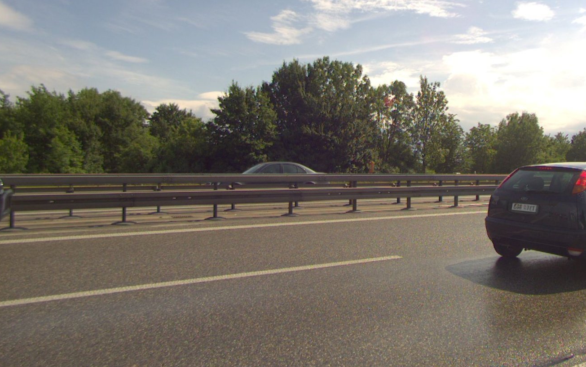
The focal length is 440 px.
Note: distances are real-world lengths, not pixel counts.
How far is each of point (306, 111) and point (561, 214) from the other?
35.0m

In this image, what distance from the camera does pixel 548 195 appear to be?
17.5ft

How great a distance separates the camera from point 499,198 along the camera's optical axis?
580cm

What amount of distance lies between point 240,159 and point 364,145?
13.1 metres

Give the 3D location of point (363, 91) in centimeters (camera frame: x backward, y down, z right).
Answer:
(-4311, -880, 704)

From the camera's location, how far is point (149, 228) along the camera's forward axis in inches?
350

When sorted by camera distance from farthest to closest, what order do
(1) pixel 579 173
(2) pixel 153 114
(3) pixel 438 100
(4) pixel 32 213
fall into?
1. (2) pixel 153 114
2. (3) pixel 438 100
3. (4) pixel 32 213
4. (1) pixel 579 173

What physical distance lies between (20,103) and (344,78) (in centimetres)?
4063

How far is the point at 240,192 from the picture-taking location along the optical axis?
10.9m

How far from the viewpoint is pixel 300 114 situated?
40295mm

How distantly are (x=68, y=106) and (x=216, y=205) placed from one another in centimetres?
4925

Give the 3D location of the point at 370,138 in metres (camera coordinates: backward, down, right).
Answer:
(-45.60, -4.55, 8.15)

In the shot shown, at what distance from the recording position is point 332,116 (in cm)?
3918

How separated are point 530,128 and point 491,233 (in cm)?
5452

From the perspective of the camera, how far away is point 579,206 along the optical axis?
5206mm

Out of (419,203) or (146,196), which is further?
(419,203)

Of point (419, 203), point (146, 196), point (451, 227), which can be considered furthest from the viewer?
point (419, 203)

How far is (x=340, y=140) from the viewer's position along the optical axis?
38.0m

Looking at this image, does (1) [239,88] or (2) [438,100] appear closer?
(1) [239,88]

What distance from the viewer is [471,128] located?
65.6 m

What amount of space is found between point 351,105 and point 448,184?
30.5m

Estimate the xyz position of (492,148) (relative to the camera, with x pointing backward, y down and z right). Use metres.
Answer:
(-63.53, -5.00, 29.88)

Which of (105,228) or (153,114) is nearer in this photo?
(105,228)
